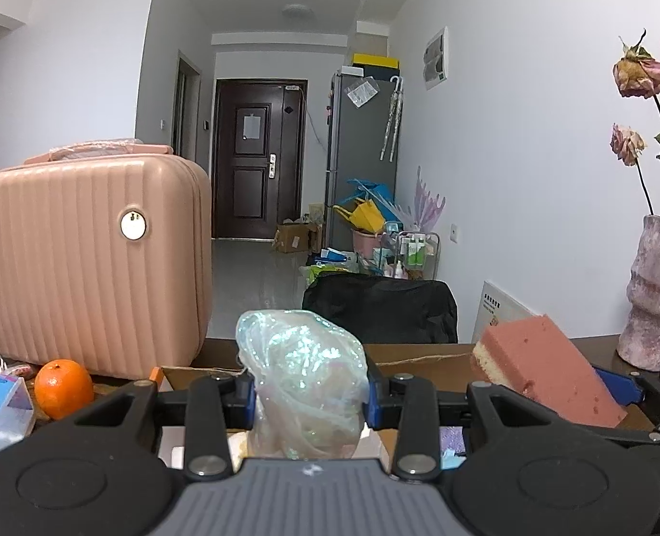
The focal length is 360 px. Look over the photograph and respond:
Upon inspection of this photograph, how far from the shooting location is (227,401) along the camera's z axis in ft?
0.315

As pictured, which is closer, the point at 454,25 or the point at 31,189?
the point at 31,189

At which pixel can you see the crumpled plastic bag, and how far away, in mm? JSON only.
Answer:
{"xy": [301, 374], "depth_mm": 108}

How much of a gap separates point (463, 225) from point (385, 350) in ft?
4.473

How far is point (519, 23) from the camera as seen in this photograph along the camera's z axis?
100.7 centimetres

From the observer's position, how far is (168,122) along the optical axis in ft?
9.099

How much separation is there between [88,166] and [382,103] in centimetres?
279.4

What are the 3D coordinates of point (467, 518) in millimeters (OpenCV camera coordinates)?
(22, 39, 43)

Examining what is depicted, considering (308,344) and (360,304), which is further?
(360,304)

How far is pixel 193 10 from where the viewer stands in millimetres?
2764

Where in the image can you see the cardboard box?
(417,366)

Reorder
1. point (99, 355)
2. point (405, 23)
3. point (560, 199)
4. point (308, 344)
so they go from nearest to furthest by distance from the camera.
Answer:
point (308, 344), point (99, 355), point (560, 199), point (405, 23)

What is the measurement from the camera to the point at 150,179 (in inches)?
10.73

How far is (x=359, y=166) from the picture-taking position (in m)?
2.815

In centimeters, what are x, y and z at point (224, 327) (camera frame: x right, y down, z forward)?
(-69.4, 39.1, 227.9)

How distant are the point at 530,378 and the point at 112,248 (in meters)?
0.336

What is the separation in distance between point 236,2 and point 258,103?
1.525 meters

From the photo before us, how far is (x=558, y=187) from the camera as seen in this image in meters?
0.950

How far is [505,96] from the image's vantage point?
121.3 centimetres
